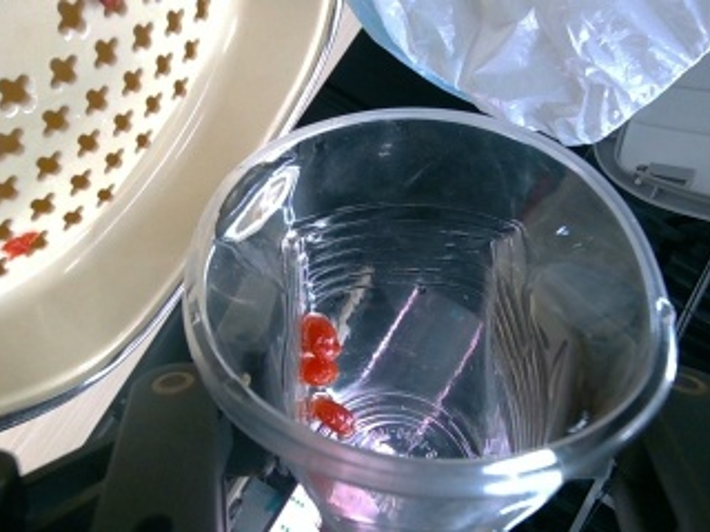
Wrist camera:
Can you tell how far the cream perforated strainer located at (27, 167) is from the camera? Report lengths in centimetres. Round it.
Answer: The cream perforated strainer located at (27, 167) sits about 11 cm away.
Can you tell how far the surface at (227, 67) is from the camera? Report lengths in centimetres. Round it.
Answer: The surface at (227, 67) sits about 15 cm away.
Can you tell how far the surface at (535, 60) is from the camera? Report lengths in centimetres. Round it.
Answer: The surface at (535, 60) sits about 23 cm away.
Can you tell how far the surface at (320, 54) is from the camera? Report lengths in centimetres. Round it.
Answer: The surface at (320, 54) sits about 15 cm away.
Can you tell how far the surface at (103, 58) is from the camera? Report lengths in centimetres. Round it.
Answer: The surface at (103, 58) sits about 11 cm away.
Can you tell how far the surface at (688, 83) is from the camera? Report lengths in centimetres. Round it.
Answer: The surface at (688, 83) sits about 33 cm away.
